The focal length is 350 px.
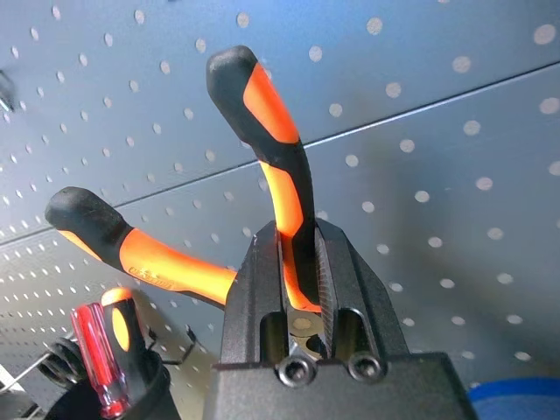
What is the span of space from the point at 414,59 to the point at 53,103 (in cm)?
20.6

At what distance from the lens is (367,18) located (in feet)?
0.42

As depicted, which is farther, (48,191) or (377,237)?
(48,191)

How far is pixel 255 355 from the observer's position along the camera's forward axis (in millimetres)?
72

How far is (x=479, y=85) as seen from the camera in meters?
0.13

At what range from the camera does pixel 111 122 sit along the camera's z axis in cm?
20.0

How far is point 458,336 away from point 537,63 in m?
0.14

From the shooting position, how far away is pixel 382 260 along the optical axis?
0.579 feet

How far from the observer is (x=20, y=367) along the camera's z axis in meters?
0.48

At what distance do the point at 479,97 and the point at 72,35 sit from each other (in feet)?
0.65

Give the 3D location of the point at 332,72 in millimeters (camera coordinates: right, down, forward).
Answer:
(23, -57, 142)

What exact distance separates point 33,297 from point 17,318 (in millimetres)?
76

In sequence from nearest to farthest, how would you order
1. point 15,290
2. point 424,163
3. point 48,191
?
point 424,163
point 48,191
point 15,290

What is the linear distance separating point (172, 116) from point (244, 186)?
0.173ft

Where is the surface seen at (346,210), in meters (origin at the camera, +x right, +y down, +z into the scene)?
(0.035, 0.000, 0.170)

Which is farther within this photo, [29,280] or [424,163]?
[29,280]

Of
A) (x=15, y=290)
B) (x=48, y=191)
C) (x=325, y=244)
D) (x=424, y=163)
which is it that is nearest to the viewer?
(x=325, y=244)

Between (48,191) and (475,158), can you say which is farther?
(48,191)

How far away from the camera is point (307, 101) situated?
151 millimetres

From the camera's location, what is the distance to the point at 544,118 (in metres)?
0.12

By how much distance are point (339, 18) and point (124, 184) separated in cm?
16.2

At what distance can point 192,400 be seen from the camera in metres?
0.33

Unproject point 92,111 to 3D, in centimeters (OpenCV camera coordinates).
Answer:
(-10.8, -5.8, 20.1)
